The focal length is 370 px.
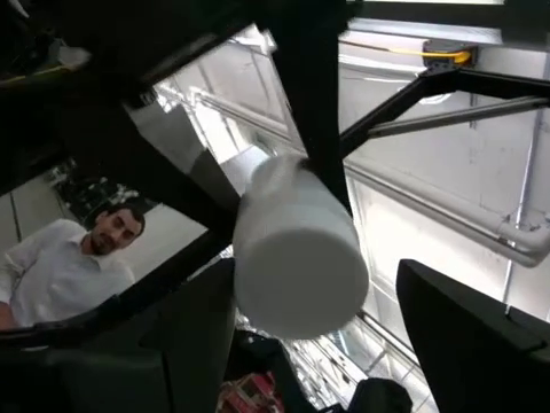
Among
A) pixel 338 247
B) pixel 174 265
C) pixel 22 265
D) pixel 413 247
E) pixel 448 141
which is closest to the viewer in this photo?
pixel 338 247

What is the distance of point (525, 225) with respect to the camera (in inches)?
85.95

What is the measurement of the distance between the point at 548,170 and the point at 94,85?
2.353 m

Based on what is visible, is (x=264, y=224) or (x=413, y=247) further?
(x=413, y=247)

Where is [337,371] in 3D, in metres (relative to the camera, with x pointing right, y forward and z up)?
(0.774, 4.540, -2.036)

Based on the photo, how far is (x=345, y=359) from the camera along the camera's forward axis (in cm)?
460.2

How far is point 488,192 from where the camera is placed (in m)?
2.282

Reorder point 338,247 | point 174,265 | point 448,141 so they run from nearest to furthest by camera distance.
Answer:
point 338,247 < point 174,265 < point 448,141

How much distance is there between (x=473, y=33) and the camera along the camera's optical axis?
1106mm

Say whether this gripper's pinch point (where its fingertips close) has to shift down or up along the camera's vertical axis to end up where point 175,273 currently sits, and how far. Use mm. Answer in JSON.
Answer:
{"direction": "down", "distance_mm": 75}

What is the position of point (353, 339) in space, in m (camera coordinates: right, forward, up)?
(1.021, 4.769, -1.719)

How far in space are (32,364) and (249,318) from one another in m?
0.068

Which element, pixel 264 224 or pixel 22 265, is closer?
pixel 264 224

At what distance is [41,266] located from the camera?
4.457 ft

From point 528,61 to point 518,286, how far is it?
153.6 centimetres

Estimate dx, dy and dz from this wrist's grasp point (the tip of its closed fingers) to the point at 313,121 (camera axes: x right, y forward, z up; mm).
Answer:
(-1, 10, 47)

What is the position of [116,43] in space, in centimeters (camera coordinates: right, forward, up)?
(-4.5, 10.6, 4.6)

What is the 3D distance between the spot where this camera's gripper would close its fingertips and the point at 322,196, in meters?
0.023

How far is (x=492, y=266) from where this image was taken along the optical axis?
2.579 meters

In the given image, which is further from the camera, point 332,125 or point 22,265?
point 22,265

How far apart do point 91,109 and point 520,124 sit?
2.285 meters

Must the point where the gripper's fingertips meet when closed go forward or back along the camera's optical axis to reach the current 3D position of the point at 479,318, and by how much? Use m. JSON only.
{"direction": "back", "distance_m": 0.041}

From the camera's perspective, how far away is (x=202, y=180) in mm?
136

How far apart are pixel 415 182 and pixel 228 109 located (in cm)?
218.4

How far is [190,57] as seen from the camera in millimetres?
116

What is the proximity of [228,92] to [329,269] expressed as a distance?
4.113 metres

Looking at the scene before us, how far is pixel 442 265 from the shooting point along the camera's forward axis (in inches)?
118.78
